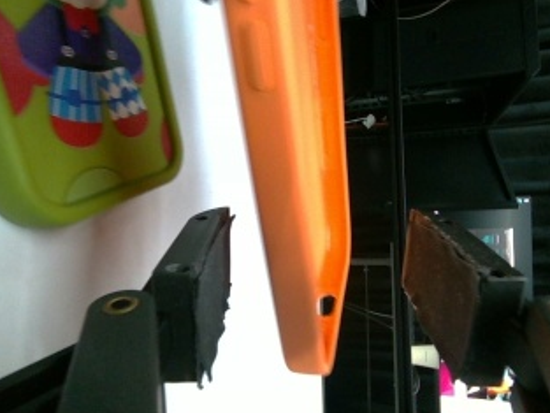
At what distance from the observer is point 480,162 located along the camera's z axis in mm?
1651

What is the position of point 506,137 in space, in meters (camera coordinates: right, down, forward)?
(1.170, -0.346, 1.898)

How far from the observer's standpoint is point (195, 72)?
0.200 metres

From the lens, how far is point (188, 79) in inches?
7.61

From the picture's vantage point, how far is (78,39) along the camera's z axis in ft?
0.369

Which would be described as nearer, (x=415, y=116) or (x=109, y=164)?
(x=109, y=164)

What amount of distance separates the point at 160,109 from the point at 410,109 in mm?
1877

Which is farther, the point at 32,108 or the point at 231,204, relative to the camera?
the point at 231,204

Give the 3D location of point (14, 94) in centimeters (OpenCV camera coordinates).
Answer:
(-6.3, -2.7, 9.4)

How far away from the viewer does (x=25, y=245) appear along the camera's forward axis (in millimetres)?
107

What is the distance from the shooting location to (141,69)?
13.9 centimetres

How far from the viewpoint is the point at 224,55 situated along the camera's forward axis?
0.233 meters

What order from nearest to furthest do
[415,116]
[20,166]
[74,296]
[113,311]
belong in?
[113,311] → [20,166] → [74,296] → [415,116]

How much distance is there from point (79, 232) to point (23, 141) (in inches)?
1.53

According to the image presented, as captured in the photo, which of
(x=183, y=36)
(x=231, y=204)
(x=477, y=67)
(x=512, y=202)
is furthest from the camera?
(x=512, y=202)

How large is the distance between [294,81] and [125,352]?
0.175ft

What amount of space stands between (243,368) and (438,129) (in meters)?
1.776

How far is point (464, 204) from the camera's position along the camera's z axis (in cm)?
158.7

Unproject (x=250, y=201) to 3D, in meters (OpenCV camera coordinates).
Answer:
(-0.017, -0.004, 0.261)

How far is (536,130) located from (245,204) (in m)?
2.111

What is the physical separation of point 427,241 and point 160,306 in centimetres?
6.2

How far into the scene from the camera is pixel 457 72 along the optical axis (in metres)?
1.361

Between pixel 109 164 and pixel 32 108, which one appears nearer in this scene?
pixel 32 108
